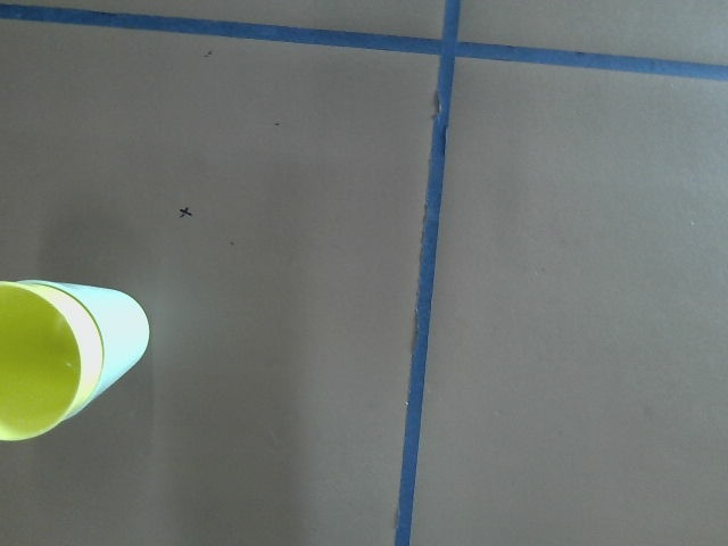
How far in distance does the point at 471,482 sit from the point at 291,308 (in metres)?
0.171

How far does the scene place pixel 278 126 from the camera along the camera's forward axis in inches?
13.85

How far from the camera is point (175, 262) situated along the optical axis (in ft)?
1.159

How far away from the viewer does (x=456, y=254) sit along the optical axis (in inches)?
14.01

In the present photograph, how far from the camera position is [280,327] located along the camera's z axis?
35.6 cm

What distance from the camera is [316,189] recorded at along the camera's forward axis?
353 millimetres

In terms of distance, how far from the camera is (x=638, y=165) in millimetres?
356

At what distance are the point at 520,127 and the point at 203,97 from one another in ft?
0.700

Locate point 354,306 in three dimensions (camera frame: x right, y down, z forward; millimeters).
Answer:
(-8, 24, 356)

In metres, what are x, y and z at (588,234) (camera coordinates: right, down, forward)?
(0.151, -0.025, 0.356)

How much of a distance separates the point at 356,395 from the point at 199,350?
110mm

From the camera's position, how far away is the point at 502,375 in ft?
1.176

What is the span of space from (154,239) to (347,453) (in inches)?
7.67

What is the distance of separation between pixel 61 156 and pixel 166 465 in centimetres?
22.0

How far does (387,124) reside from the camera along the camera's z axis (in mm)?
353

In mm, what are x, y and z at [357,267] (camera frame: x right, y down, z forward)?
(-5, -2, 355)

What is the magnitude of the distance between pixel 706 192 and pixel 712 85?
2.85 inches

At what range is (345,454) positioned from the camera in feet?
1.176
